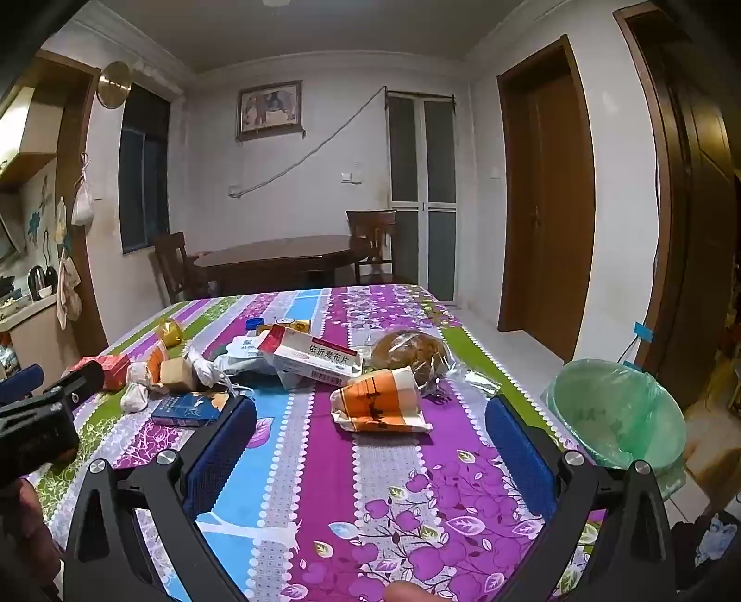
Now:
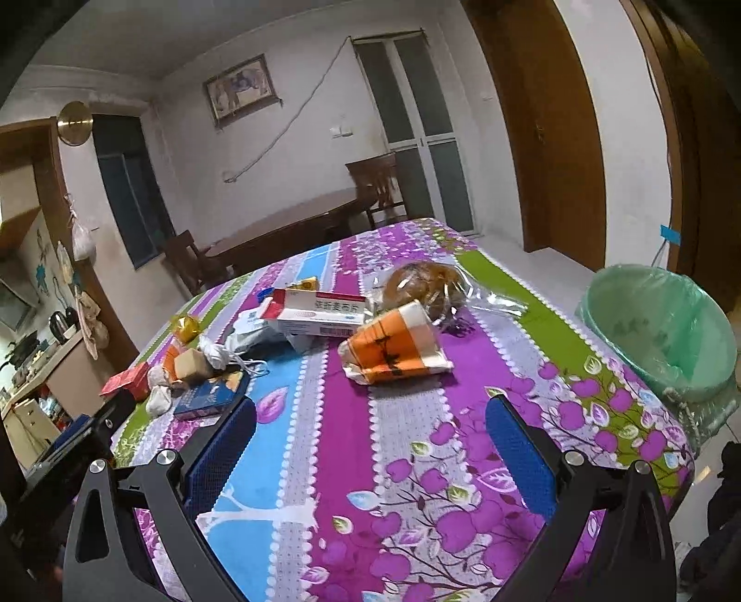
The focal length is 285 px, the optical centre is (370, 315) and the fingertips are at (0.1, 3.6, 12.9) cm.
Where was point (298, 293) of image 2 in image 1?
[295, 333]
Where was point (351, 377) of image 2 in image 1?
[339, 422]
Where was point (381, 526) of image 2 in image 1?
[360, 554]
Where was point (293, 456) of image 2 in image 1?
[277, 483]
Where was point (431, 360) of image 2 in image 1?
[412, 420]
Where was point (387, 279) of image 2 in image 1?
[378, 340]
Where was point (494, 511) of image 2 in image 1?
[459, 549]
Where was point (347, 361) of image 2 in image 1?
[335, 407]
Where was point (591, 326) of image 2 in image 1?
[554, 410]
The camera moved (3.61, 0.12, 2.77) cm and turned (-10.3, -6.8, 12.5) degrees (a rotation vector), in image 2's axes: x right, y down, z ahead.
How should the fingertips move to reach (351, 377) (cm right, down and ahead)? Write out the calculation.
Same point in image 1: (339, 422)
Lens distortion: small
With the camera's turn undone = (339, 422) rotated by (10.3, 6.8, -12.5) degrees = (391, 367)
Shift in x = 391 - 351 = 40 px
Pixels from centre = 391 - 370 = 21 px
Depth = (focal length × move right - pixels from centre × move ahead) / shift = (285 × 3.61 - 21 × 2.77) / 40 = (1028.85 - 58.17) / 40 = 970.68 / 40 = 24.3 cm
Right of the camera = (x - centre x) × depth / focal length = (351 - 370) × 24.3 / 285 = -1.6 cm
Down from the camera = (y - centre y) × depth / focal length = (377 - 315) × 24.3 / 285 = 5.3 cm
Offset = (right, down, depth) - fingertips = (-1.6, 5.3, 24.3) - (0.1, 3.6, 12.9) = (-1.7, 1.7, 11.4) cm
Would the fingertips close on that exact spot? no
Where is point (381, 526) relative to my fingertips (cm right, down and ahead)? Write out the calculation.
Same point in image 1: (360, 554)
Lens distortion: too large to triangulate
Depth by eye ≈ 13.7 cm
Right of the camera ≈ 0.7 cm
Down from the camera ≈ 12.7 cm
Offset = (right, down, depth) - fingertips = (0.7, 12.7, 13.7) - (0.1, 3.6, 12.9) = (0.6, 9.1, 0.8) cm
Would the fingertips close on that exact spot? no
